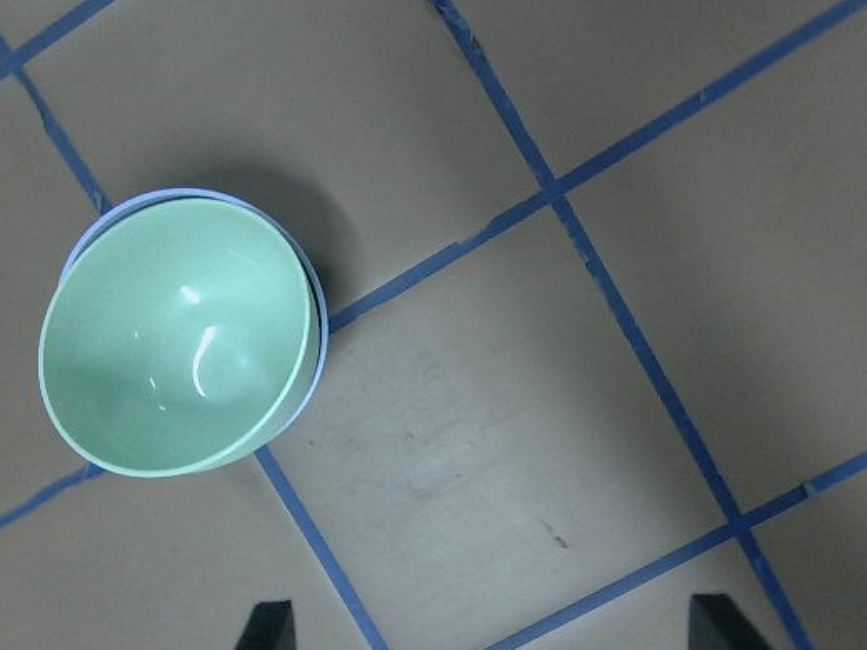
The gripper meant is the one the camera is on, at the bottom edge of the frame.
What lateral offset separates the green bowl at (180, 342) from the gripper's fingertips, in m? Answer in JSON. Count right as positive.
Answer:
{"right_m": -0.167}
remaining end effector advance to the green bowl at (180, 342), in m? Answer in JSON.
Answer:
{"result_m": 0.319}
